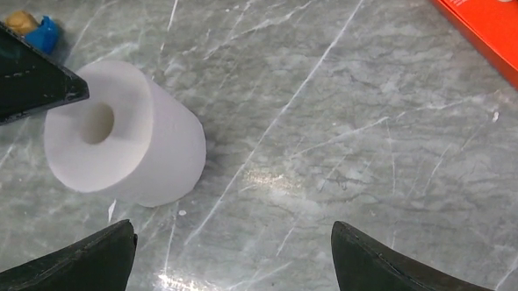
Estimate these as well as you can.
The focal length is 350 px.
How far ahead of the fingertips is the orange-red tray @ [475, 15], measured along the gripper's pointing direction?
0.215 m from the fingertips.
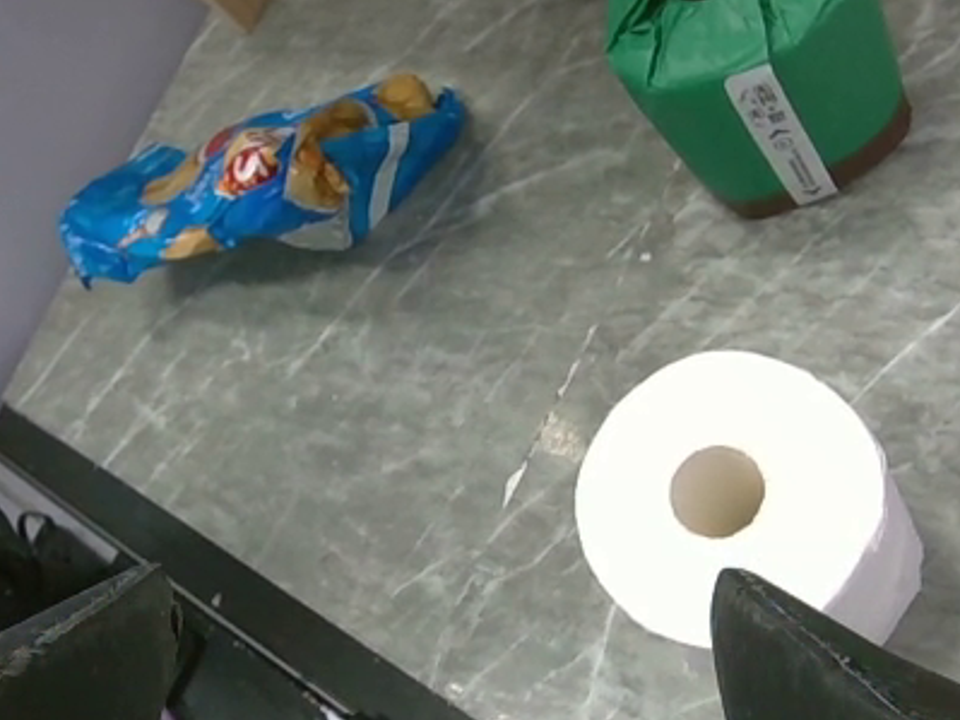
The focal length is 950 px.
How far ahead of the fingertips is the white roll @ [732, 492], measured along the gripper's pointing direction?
0.133 m from the fingertips.
